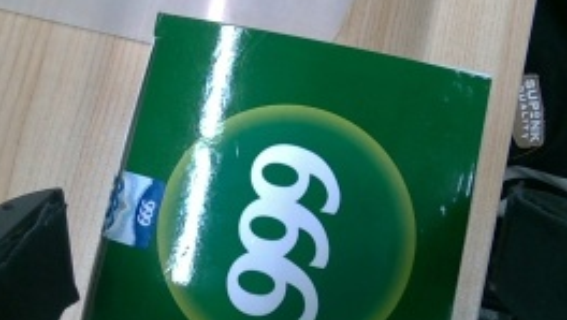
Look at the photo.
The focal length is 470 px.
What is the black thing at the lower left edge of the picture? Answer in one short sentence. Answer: It looks like one of the gripper's fingers.
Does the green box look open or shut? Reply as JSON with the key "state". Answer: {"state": "shut"}
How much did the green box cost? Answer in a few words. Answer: Can't tell from the photo.
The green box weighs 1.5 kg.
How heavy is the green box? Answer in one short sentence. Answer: The green box weighs 1.5 kg.
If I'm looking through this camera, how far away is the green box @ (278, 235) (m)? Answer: Roughly 0.097 m from the viewpoint.
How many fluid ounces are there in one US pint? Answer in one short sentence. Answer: There are 16 US fluid ounces in one US pint.
